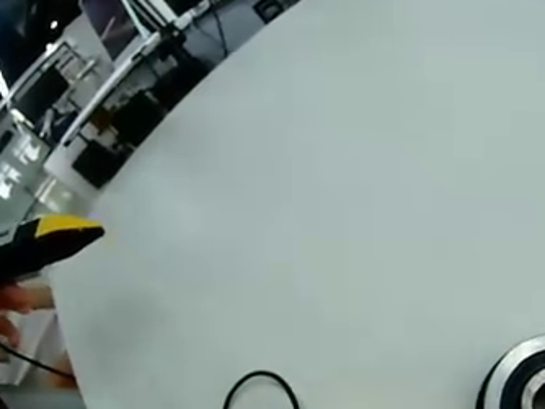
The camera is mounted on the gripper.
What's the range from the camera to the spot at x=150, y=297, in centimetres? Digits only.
22.5
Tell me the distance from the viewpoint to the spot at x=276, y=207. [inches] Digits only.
8.2
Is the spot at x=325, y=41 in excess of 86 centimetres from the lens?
Nope
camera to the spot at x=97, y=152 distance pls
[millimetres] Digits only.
3503
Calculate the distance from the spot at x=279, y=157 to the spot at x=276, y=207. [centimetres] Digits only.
5.1
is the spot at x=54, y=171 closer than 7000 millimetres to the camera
Yep
